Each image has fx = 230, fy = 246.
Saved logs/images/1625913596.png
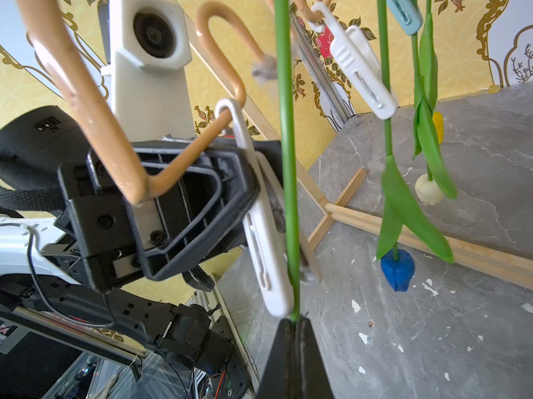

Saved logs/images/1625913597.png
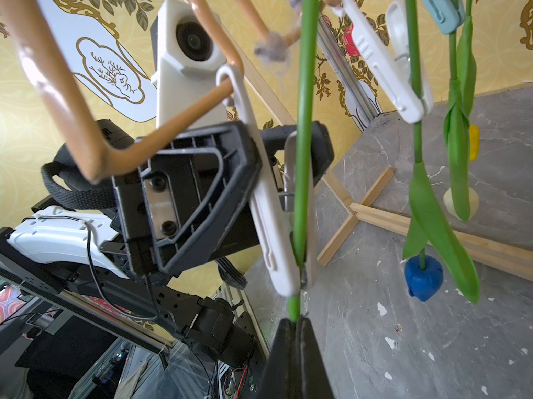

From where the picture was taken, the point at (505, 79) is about 462 mm away.
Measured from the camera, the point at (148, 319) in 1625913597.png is 415 mm away.
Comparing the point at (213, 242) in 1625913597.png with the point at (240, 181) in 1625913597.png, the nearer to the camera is the point at (240, 181) in 1625913597.png.
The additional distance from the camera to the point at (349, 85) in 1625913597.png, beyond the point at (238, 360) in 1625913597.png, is 325 mm.
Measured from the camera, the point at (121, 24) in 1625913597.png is 603 mm away.
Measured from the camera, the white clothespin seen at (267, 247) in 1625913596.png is 88 mm away.
